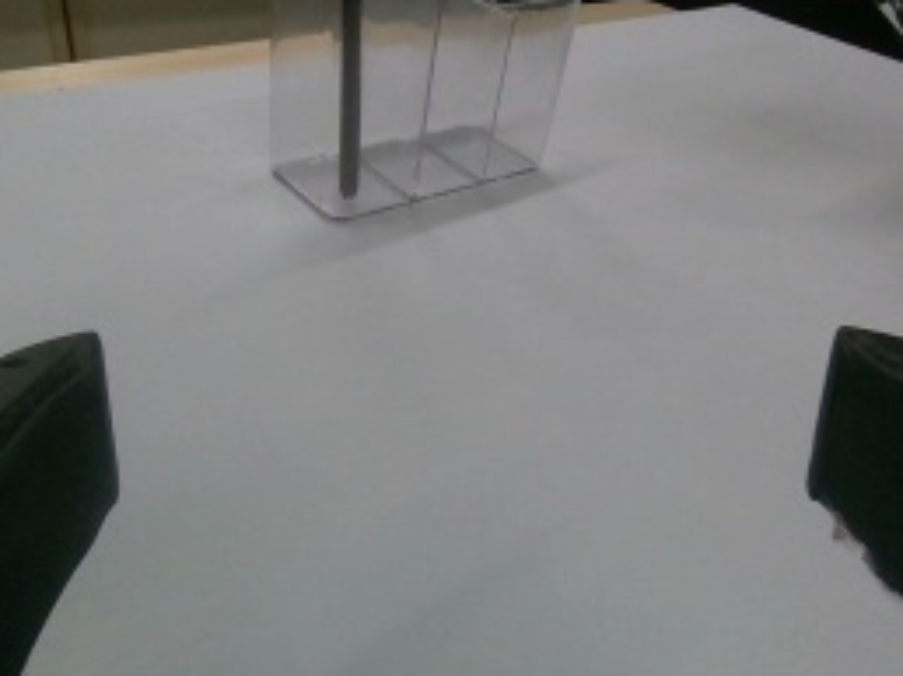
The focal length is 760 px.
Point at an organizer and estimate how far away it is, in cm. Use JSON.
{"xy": [470, 22], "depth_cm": 30.2}
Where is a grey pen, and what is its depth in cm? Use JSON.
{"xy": [351, 5], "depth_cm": 26.9}
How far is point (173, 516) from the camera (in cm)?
19.9
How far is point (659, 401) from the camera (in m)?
0.253
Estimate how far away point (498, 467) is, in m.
0.223
